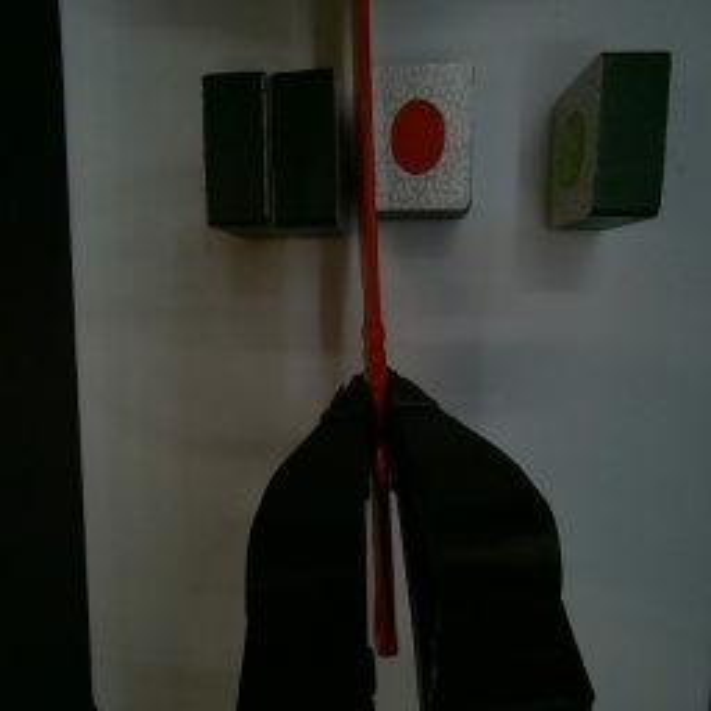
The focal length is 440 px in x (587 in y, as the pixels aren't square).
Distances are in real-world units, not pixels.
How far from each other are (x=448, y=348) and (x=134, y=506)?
14.5 cm

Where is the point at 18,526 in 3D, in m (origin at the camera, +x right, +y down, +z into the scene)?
(-0.154, 0.058, 0.195)

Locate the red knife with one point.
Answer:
(362, 198)

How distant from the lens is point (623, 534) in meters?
0.173

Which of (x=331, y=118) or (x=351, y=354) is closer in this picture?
(x=331, y=118)

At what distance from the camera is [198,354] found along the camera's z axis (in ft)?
0.592

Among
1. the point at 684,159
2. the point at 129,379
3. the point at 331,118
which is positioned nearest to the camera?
the point at 331,118

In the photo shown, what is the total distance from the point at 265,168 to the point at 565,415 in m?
0.131

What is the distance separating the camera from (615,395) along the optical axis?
0.168 meters

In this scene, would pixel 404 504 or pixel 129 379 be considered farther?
pixel 129 379

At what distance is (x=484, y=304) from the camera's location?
0.555ft

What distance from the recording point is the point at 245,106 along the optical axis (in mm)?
131

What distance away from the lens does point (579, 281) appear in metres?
0.166

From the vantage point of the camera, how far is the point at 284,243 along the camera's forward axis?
0.173 m

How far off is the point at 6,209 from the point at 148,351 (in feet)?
0.245

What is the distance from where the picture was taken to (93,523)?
19.2 centimetres

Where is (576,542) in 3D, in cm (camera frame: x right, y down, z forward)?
(8.8, 5.7, 17.5)
